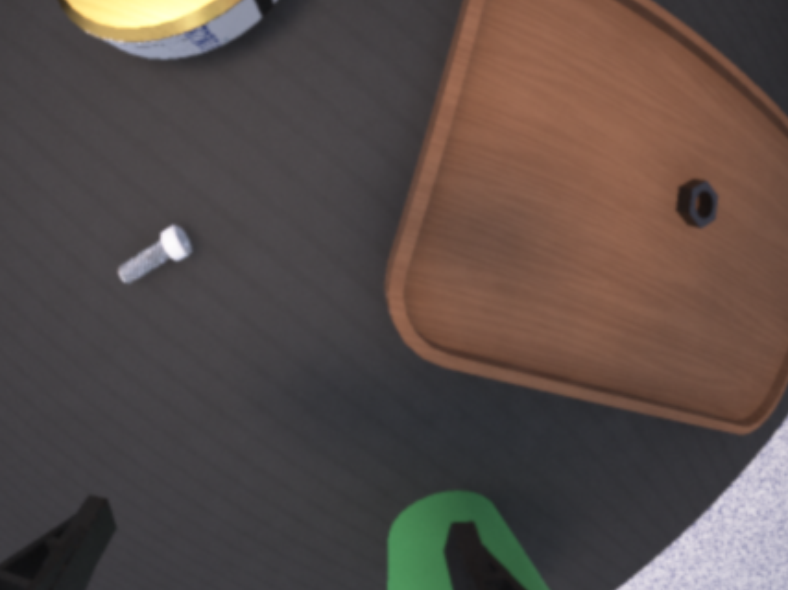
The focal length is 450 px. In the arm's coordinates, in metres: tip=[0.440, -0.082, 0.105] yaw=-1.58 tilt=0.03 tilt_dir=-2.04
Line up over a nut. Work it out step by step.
Nut: pixel (704, 205)
Where the gripper would land: (300, 334)
Offset right in the image ≈ 0.182 m
Offset up in the image ≈ 0.070 m
Image right, in the arm's axes = (cos(yaw), sin(yaw)) = (cos(-1.58), sin(-1.58)) = (-0.009, -1.000)
Image up, in the arm's axes = (-sin(yaw), cos(yaw)) = (1.000, -0.009)
Move = offset right * image right + offset up * image up = 0.182 * (-0.009, -1.000) + 0.070 * (1.000, -0.009) = (0.068, -0.183) m
New position = tip + move = (0.440, -0.082) + (0.068, -0.183) = (0.508, -0.265) m
Distance to move = sqrt(0.068^2 + (-0.183)^2) = 0.195 m
Lined up before the move (within 0.02 m)? 0.195 >= 0.02, so no
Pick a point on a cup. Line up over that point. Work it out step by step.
Cup: pixel (427, 574)
Where the gripper would land: (300, 334)
Offset right in the image ≈ 0.054 m
Offset up in the image ≈ -0.084 m
Image right, in the arm's axes = (cos(yaw), sin(yaw)) = (cos(-1.58), sin(-1.58)) = (-0.009, -1.000)
Image up, in the arm's axes = (-sin(yaw), cos(yaw)) = (1.000, -0.009)
Move = offset right * image right + offset up * image up = 0.054 * (-0.009, -1.000) + (-0.084) * (1.000, -0.009) = (-0.084, -0.053) m
New position = tip + move = (0.440, -0.082) + (-0.084, -0.053) = (0.356, -0.135) m
Distance to move = sqrt((-0.084)^2 + (-0.053)^2) = 0.099 m
Lined up before the move (within 0.02 m)? 0.099 >= 0.02, so no
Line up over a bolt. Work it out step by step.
Bolt: pixel (157, 255)
Where the gripper would land: (300, 334)
Offset right in the image ≈ -0.053 m
Offset up in the image ≈ 0.034 m
Image right, in the arm's axes = (cos(yaw), sin(yaw)) = (cos(-1.58), sin(-1.58)) = (-0.009, -1.000)
Image up, in the arm's axes = (-sin(yaw), cos(yaw)) = (1.000, -0.009)
Move = offset right * image right + offset up * image up = -0.053 * (-0.009, -1.000) + 0.034 * (1.000, -0.009) = (0.034, 0.053) m
New position = tip + move = (0.440, -0.082) + (0.034, 0.053) = (0.474, -0.029) m
Distance to move = sqrt(0.034^2 + 0.053^2) = 0.063 m
Lined up before the move (within 0.02 m)? 0.063 >= 0.02, so no
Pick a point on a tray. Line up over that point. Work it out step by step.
Tray: pixel (596, 222)
Where the gripper would land: (300, 334)
Offset right in the image ≈ 0.121 m
Offset up in the image ≈ 0.054 m
Image right, in the arm's axes = (cos(yaw), sin(yaw)) = (cos(-1.58), sin(-1.58)) = (-0.009, -1.000)
Image up, in the arm's axes = (-sin(yaw), cos(yaw)) = (1.000, -0.009)
Move = offset right * image right + offset up * image up = 0.121 * (-0.009, -1.000) + 0.054 * (1.000, -0.009) = (0.053, -0.121) m
New position = tip + move = (0.440, -0.082) + (0.053, -0.121) = (0.493, -0.203) m
Distance to move = sqrt(0.053^2 + (-0.121)^2) = 0.132 m
Lined up before the move (within 0.02 m)? 0.132 >= 0.02, so no
